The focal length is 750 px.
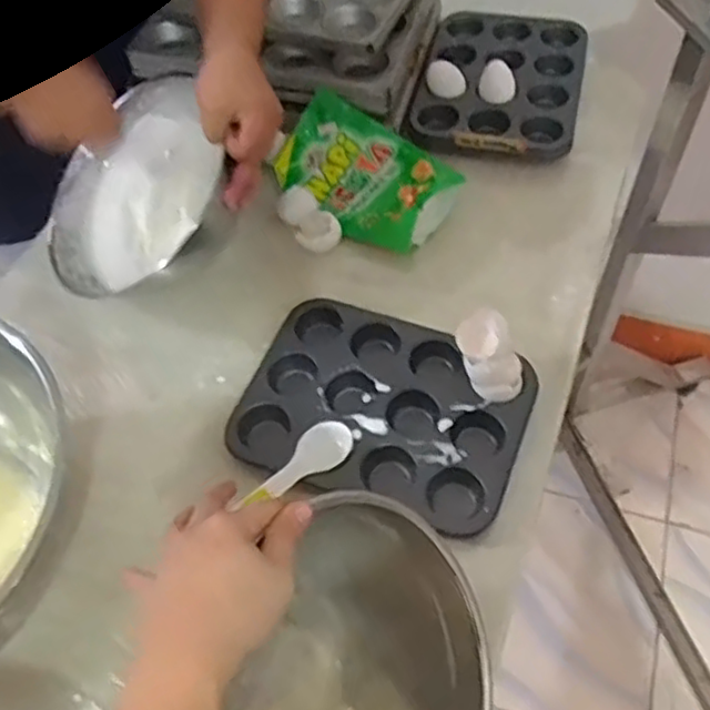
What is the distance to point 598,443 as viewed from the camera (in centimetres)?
134.4

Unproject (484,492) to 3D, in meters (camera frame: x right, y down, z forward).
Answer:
(0.108, 0.114, 0.625)

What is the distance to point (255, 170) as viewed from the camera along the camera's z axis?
26.88 inches

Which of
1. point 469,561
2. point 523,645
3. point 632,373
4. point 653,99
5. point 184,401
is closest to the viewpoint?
point 469,561

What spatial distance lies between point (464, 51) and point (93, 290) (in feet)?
1.777

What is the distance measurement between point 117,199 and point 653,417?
1078 mm

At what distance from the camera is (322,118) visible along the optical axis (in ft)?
2.843

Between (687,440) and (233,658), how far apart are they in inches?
49.47

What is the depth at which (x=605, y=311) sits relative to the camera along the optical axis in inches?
45.65

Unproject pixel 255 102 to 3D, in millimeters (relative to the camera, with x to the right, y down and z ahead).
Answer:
(-88, -223, 661)

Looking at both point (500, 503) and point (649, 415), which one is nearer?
point (500, 503)

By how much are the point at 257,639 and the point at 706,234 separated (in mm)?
744

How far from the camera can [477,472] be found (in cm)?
63.8

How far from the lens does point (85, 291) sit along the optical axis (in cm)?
75.6

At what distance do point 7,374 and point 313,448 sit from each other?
0.847 ft

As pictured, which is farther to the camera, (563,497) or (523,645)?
(563,497)

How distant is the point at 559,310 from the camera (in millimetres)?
742

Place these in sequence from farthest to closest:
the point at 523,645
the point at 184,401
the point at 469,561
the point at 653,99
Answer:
the point at 523,645, the point at 653,99, the point at 184,401, the point at 469,561

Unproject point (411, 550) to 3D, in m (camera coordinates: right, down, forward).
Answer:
(0.039, 0.137, 0.522)

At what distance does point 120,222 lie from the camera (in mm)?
803

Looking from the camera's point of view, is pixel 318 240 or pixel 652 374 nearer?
pixel 318 240

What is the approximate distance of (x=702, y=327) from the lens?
1443 mm
